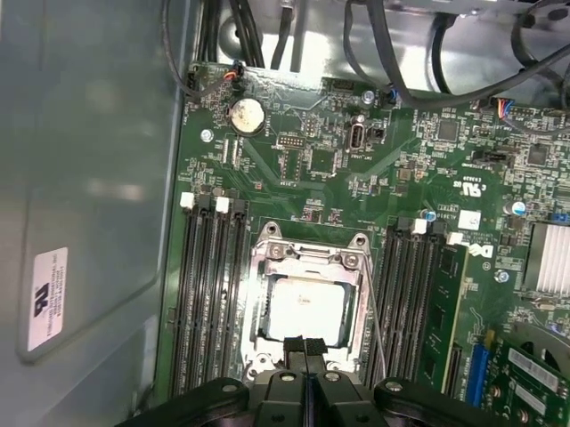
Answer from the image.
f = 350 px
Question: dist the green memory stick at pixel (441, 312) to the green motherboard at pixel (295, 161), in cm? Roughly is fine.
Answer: 13cm

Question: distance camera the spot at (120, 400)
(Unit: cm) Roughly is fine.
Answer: 19cm

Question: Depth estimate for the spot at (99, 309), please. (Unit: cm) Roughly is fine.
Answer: 15cm

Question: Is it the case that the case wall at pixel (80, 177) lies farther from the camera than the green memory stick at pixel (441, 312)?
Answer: no

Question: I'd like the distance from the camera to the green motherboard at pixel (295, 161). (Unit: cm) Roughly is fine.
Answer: 22cm

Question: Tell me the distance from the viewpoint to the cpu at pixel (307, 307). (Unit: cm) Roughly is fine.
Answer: 22cm

